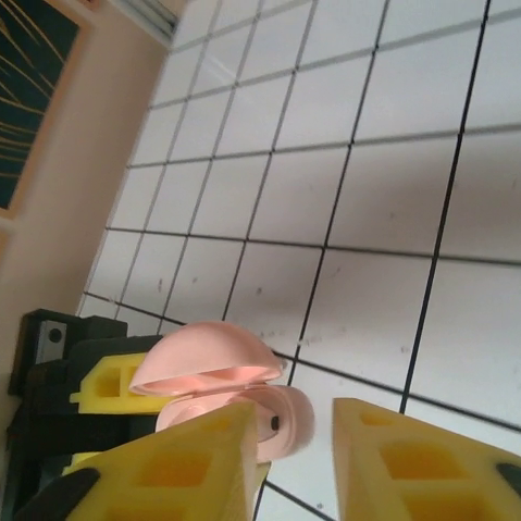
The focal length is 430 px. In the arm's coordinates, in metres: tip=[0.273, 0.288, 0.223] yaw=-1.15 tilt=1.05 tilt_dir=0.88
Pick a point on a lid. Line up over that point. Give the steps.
Lid: at (208, 357)
Spot straight below the gripper: (519, 440)
Offset right in the picture: about -0.026 m
Offset up in the picture: about 0.018 m
Picture right, in the arm's axes = (cos(yaw), sin(yaw)) = (cos(-1.15), sin(-1.15)) = (0.408, -0.913)
Picture up, in the arm's axes = (-sin(yaw), cos(yaw)) = (0.913, 0.408)
Move = offset right * picture right + offset up * picture up = -0.026 * (0.408, -0.913) + 0.018 * (0.913, 0.408) = (0.006, 0.031) m
New position = tip + move = (0.273, 0.288) + (0.006, 0.031) = (0.279, 0.319) m
Length of the move = sqrt(0.006^2 + 0.031^2) = 0.032 m
Already lined up (within 0.02 m)? 0.032 >= 0.02, so no
